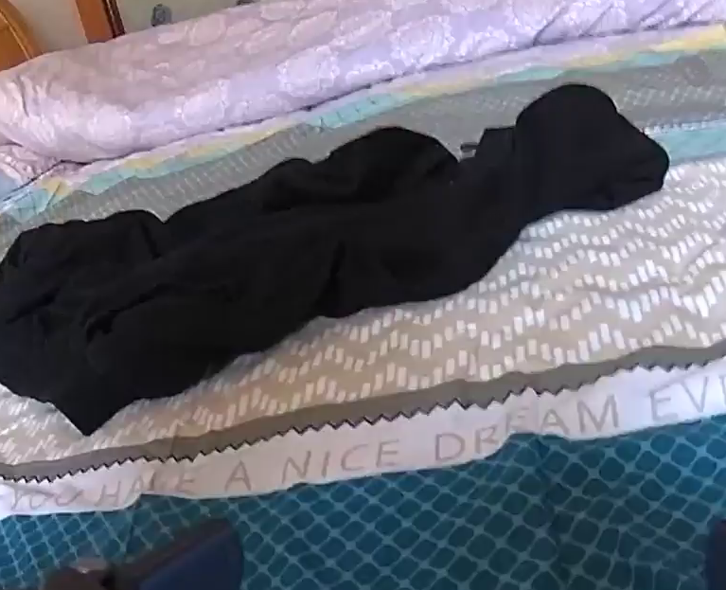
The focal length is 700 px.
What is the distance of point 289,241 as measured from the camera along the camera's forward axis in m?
0.495

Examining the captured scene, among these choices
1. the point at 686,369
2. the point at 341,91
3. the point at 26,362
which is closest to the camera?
the point at 686,369

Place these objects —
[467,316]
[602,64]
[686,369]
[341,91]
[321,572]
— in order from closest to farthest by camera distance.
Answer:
1. [321,572]
2. [686,369]
3. [467,316]
4. [602,64]
5. [341,91]

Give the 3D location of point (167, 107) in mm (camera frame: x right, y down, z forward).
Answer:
(-343, -323, 1159)

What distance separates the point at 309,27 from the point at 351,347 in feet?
3.018

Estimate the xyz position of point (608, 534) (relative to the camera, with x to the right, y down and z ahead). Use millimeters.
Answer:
(91, 90, 243)

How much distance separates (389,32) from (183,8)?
147.5 centimetres

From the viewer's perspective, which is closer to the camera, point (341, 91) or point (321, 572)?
point (321, 572)

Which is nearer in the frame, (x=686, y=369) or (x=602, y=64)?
(x=686, y=369)

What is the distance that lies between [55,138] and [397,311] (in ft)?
3.353

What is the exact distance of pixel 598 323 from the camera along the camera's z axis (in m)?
0.372

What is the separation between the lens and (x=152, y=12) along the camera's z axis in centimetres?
229.3

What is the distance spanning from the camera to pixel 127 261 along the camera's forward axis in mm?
617

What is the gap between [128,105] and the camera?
1.203 metres

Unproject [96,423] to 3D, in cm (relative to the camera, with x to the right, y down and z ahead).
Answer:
(-17.3, 7.8, 42.4)

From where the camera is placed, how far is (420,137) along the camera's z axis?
61.2 centimetres

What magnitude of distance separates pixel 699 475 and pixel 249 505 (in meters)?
0.203

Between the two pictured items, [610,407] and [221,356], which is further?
[221,356]

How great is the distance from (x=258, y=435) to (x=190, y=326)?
0.358 feet

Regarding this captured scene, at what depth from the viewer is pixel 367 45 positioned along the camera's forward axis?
3.616 feet

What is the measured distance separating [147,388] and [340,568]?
0.211m

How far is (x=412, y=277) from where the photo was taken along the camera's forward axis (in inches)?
18.58

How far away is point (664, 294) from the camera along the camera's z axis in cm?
37.8
